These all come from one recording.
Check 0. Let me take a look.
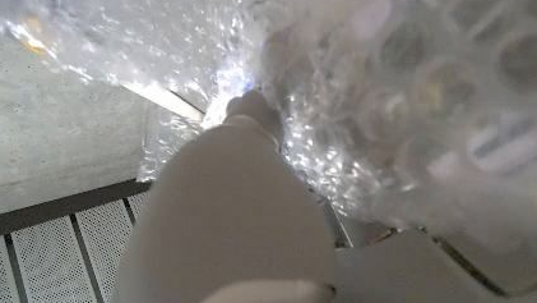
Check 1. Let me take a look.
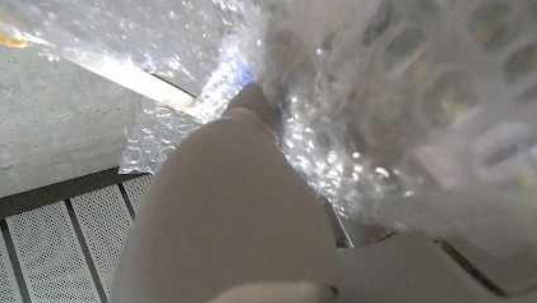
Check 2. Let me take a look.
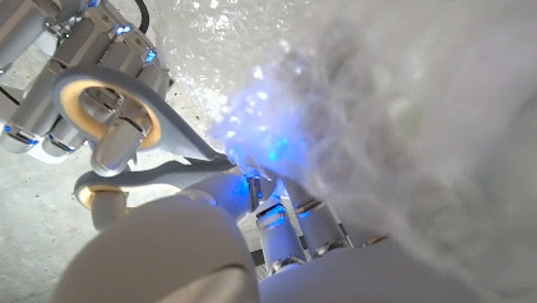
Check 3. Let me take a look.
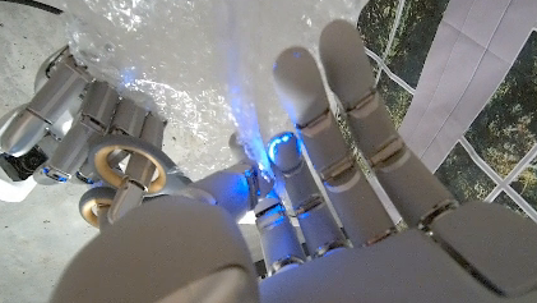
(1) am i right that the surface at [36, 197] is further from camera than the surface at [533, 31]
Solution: Yes
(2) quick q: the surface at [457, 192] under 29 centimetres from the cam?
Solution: No
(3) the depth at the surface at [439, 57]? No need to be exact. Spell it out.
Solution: Fifty-four centimetres
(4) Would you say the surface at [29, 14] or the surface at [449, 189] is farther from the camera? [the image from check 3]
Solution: The surface at [29, 14]
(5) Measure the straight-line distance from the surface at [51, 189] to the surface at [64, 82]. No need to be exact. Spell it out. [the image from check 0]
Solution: Fifty-four centimetres
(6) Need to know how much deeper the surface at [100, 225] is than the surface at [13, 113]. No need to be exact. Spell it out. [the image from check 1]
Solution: Thirty-two centimetres
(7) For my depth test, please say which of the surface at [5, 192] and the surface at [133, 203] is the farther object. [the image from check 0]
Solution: The surface at [133, 203]
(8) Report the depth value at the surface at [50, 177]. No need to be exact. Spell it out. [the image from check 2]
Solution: Eighty-seven centimetres
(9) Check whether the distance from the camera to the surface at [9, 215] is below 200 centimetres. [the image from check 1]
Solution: Yes
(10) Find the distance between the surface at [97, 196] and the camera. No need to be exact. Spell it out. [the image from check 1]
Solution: One hundred thirty-four centimetres
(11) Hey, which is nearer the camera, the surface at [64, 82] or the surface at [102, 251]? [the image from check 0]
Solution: The surface at [64, 82]
